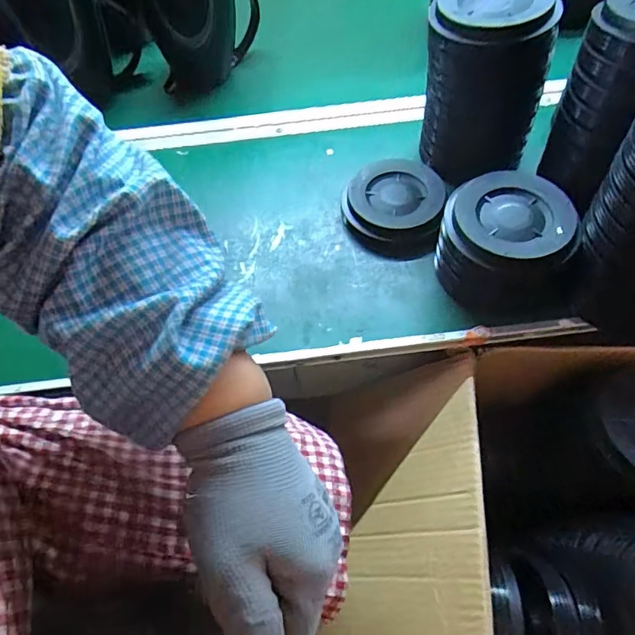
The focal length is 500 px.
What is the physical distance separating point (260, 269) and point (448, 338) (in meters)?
0.214

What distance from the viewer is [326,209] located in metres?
0.607

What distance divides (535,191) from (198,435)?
1.326 ft

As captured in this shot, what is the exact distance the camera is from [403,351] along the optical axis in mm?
495

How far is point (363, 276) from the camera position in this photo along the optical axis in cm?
53.8

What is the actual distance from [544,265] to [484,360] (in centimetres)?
12.8

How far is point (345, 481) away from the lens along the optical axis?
14.38 inches

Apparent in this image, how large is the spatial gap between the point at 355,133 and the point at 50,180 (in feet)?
1.627

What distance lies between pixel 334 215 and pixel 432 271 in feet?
0.468

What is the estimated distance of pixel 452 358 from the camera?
0.525 meters

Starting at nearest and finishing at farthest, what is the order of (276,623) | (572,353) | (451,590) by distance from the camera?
(276,623)
(451,590)
(572,353)

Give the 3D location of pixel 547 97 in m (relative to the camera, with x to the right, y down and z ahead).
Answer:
(0.308, -0.294, 0.663)

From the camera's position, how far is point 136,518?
12.42 inches

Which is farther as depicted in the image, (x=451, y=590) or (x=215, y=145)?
(x=215, y=145)

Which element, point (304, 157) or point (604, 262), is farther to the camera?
point (304, 157)

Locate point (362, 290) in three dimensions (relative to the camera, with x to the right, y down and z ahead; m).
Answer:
(0.048, -0.029, 0.528)

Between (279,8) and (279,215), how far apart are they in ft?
2.388

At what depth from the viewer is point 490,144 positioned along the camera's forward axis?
1.938 feet

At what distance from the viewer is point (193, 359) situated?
8.67 inches

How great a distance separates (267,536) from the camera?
0.218m

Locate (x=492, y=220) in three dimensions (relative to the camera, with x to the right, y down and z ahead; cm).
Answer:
(16.6, -9.2, 47.1)

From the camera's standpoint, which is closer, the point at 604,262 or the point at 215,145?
the point at 604,262

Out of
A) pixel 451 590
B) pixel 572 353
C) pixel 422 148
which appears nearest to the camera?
pixel 451 590
